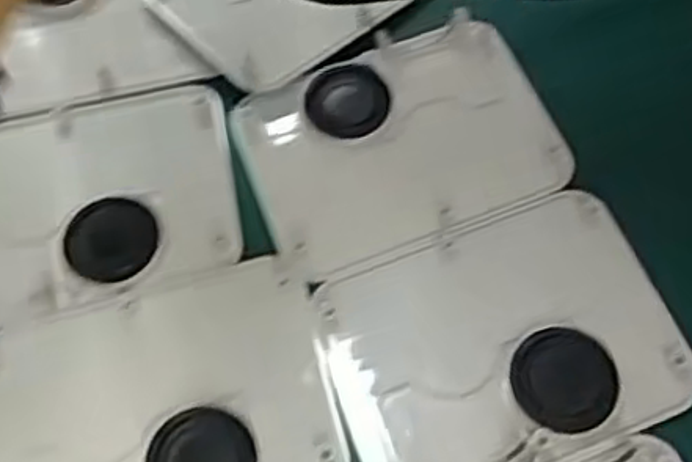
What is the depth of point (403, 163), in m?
0.40
